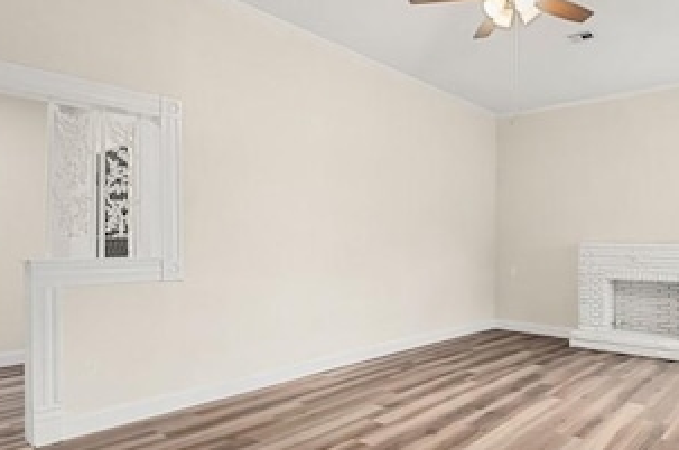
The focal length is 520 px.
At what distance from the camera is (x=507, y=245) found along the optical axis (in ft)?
21.6

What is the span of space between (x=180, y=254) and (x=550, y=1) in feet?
9.25

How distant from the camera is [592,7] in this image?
3667 mm

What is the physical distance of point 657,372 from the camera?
423cm

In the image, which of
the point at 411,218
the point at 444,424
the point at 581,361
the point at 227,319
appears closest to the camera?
the point at 444,424

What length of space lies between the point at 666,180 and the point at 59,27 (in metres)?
5.49

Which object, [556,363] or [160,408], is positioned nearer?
[160,408]

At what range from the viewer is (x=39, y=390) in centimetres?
315

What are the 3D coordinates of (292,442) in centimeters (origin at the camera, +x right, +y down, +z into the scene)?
(-24, 124, 297)

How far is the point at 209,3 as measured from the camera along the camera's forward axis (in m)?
3.86

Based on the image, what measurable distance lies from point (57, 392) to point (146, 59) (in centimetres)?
210

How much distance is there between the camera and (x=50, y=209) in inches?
132

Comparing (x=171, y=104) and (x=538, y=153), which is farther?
(x=538, y=153)

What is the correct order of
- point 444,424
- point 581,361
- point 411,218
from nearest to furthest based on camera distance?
point 444,424, point 581,361, point 411,218

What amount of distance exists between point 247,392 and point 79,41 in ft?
8.37

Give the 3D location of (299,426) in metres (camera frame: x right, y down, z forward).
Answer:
(-0.22, 1.24, 3.22)

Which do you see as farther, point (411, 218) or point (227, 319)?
point (411, 218)

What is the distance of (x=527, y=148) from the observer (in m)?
6.44

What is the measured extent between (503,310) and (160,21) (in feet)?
16.6

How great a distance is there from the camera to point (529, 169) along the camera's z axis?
6.40 metres

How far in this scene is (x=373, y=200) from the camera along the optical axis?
5135mm

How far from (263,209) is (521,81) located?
3132 mm

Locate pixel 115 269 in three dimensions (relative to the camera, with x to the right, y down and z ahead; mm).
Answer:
(-1337, 289, 3414)
